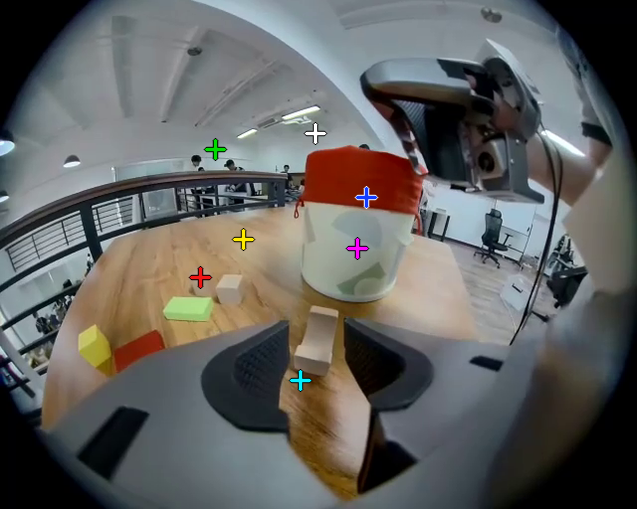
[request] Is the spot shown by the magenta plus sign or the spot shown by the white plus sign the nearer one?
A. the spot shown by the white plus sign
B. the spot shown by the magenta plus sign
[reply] B
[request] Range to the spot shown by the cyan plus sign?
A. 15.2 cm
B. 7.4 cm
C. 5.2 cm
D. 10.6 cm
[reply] D
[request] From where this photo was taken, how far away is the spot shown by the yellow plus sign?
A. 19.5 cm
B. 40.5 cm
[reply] B
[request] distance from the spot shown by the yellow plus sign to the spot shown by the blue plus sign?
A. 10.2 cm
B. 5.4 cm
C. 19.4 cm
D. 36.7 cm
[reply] D
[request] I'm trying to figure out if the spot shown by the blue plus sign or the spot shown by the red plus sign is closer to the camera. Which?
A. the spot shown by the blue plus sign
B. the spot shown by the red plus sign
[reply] A
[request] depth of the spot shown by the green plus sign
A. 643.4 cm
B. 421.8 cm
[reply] B
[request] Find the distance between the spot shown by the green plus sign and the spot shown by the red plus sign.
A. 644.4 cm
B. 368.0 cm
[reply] A
